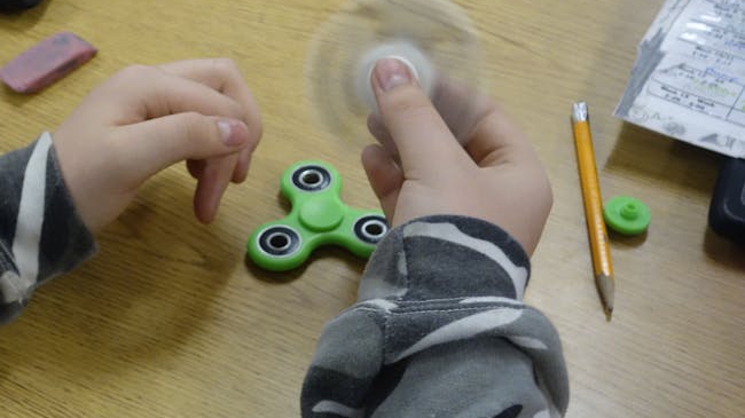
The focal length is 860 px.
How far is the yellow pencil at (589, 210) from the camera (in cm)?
58.0
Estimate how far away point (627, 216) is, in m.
0.572
